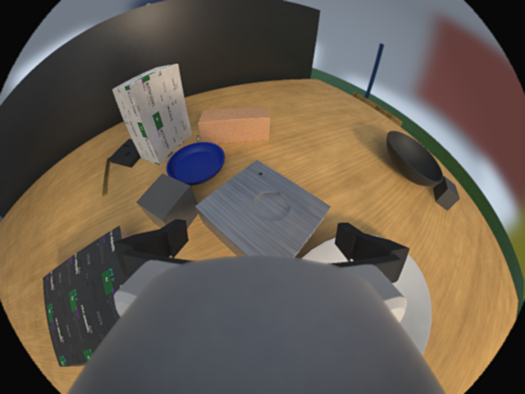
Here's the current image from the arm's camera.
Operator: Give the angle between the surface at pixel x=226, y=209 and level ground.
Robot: 0°.
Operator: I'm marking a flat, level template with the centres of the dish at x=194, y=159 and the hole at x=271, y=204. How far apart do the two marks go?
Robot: 13 cm.
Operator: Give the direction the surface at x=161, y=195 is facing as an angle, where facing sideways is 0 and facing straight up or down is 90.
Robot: 90°.
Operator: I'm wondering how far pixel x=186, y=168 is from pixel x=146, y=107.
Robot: 11 cm.
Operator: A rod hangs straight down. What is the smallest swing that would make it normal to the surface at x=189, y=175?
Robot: 0°.
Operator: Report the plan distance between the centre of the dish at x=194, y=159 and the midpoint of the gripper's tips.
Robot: 16 cm.
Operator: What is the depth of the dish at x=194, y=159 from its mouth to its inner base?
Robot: 1 cm.
